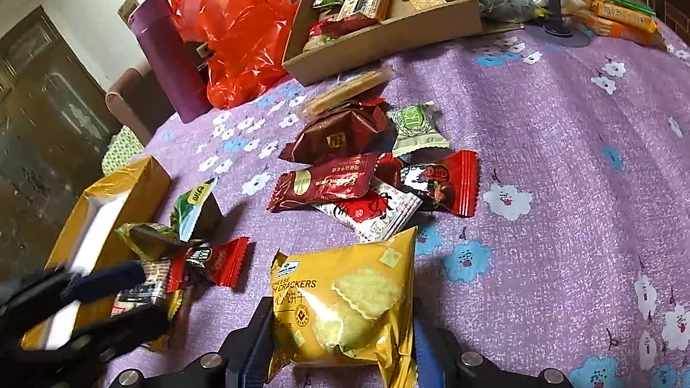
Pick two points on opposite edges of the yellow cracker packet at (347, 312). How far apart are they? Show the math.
Physical size ~ 5.2 cm
Endpoints: (273, 312), (412, 313)
Apparent size = sqrt((412 - 273)**2 + (313 - 312)**2) = 139 px
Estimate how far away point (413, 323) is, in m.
0.099
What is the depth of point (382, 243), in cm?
11.1
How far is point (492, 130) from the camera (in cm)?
15.7
